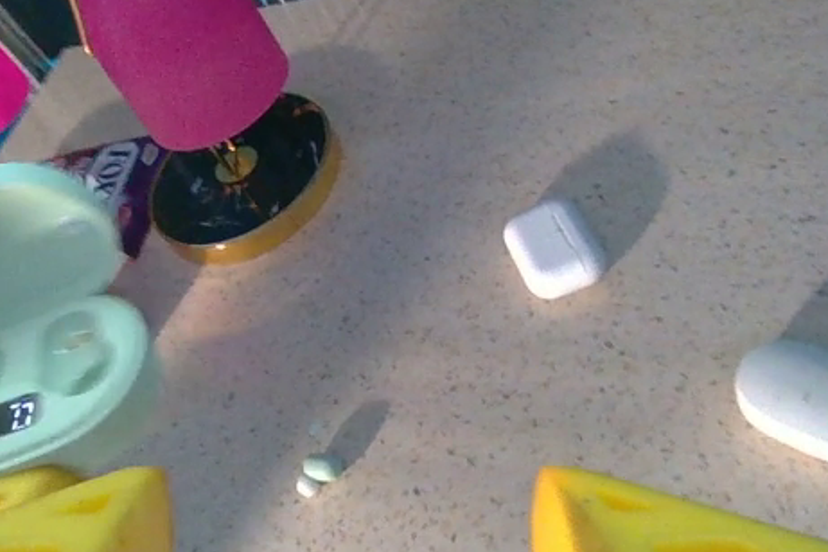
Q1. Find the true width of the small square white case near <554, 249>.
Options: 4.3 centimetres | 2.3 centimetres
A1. 4.3 centimetres

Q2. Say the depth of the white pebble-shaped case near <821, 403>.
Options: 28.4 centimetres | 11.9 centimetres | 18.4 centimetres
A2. 28.4 centimetres

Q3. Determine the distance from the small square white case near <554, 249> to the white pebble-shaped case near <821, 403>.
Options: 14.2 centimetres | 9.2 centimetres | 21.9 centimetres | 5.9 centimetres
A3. 14.2 centimetres

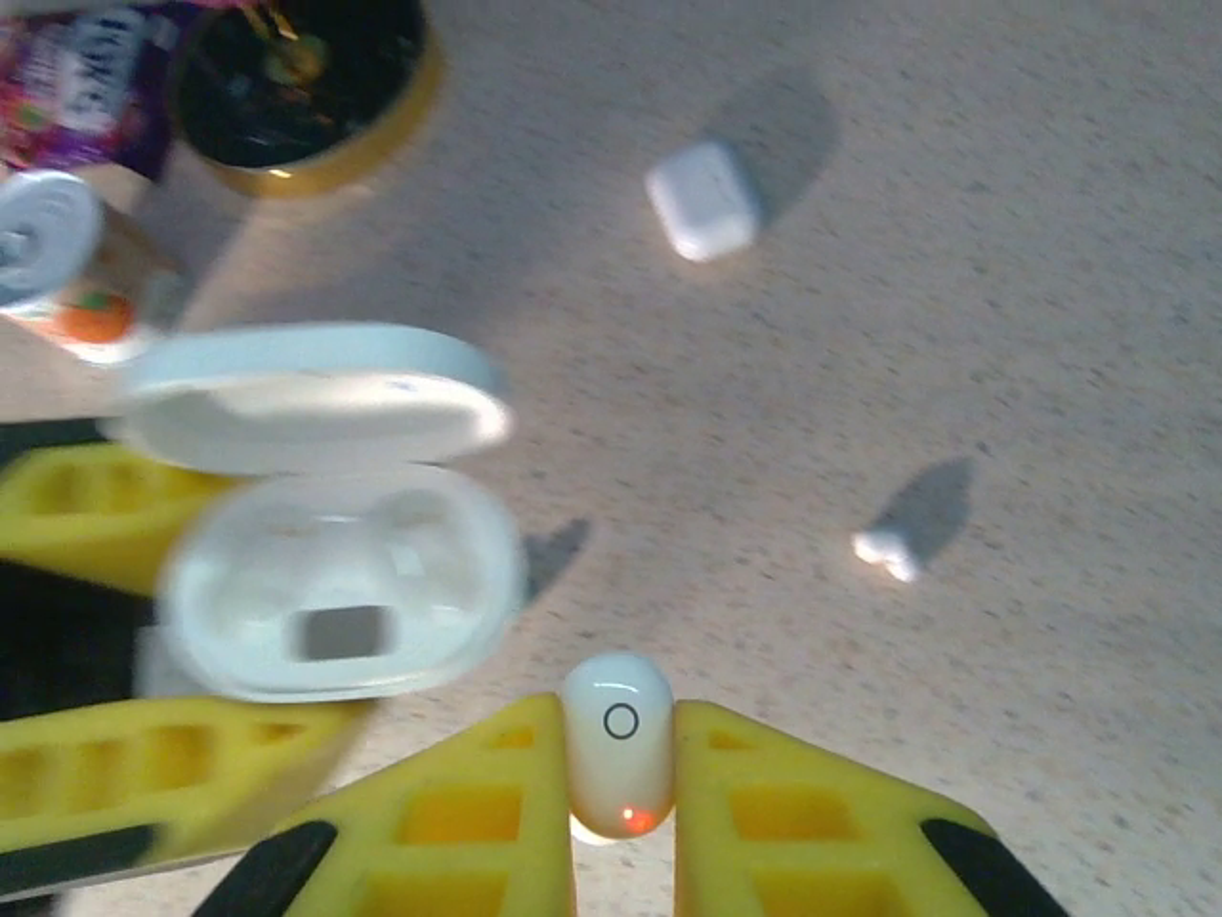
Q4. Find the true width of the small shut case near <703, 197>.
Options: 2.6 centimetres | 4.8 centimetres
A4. 4.8 centimetres

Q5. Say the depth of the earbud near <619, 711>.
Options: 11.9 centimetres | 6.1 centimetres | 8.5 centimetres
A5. 8.5 centimetres

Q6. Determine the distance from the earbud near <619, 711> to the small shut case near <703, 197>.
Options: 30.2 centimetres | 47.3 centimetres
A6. 30.2 centimetres

